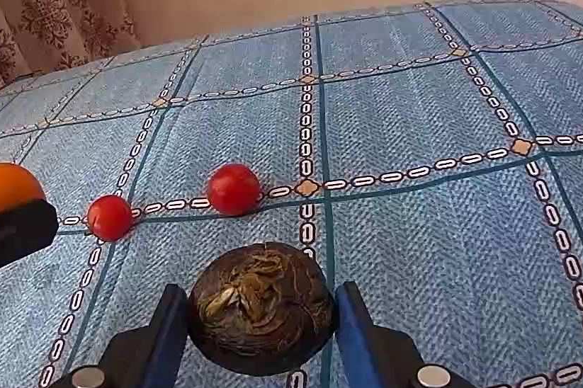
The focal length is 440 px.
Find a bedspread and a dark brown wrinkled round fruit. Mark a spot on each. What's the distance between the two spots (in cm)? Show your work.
Bedspread: at (463, 158), depth ≈ 22.5 cm
Dark brown wrinkled round fruit: at (263, 311), depth ≈ 10.6 cm
Offset in the image plane ≈ 12.2 cm
Depth offset = 22.5 - 10.6 = 11.9 cm
Total distance = √(offset in the image plane² + depth offset²) = √(12.2² + 11.9²) = 17.0 cm
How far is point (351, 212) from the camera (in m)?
0.224
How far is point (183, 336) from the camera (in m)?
0.110
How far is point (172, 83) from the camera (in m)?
0.388
